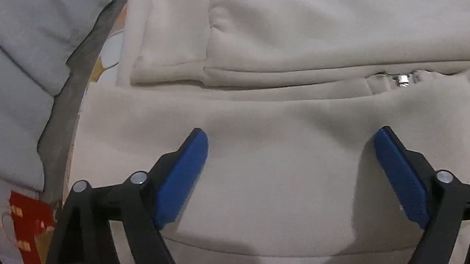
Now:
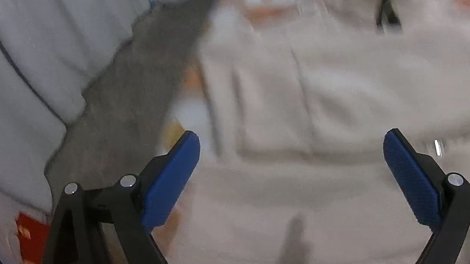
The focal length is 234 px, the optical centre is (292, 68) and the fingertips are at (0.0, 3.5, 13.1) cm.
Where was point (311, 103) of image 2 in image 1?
[218, 15]
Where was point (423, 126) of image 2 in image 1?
[384, 48]
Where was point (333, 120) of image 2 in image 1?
[244, 34]
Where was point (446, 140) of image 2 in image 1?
[420, 73]
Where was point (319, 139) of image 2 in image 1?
[219, 57]
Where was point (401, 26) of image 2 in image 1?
out of view
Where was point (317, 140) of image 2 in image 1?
[216, 58]
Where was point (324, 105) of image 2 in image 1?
[234, 16]
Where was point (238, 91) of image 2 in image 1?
[149, 15]
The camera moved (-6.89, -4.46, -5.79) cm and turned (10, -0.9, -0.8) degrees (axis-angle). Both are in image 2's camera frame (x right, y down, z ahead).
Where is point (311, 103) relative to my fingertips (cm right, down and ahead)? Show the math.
Same point in image 1: (218, 15)
Lens distortion: small
Corrected for the turn = (218, 15) rotated by (-10, 0.9, 0.8) degrees = (224, 56)
Parallax in x = 224 - 311 = -87 px
Pixels from centre = 224 - 292 = -68 px
Depth = (focal length * move right - pixels from centre * move ahead) / parallax = (234 * (-6.89) - (-68) * (-5.79)) / (-87) = (-1612.26 - 393.72) / (-87) = -2005.98 / (-87) = 23.1 cm
Right of the camera = (x - centre x) * depth / focal length = (311 - 292) * 23.1 / 234 = 1.9 cm
Down from the camera = (y - centre y) * depth / focal length = (103 - 68) * 23.1 / 234 = 3.5 cm
From the fingertips = (right, down, depth) - fingertips = (1.9, 3.5, 23.1) - (0.0, 3.5, 13.1) = (1.9, 0.0, 10.0) cm
Would closing now pinch that exact spot? no
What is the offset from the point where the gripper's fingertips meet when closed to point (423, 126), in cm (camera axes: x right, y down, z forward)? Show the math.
Same point in image 1: (384, 48)
Lens distortion: too large to triangulate
Depth by eye: about 19.9 cm
Right of the camera: about 12.9 cm
Down from the camera: about 5.7 cm
From the fingertips = (right, down, depth) - fingertips = (12.9, 5.7, 19.9) - (0.0, 3.5, 13.1) = (12.9, 2.2, 6.8) cm
Would closing now pinch that exact spot? no
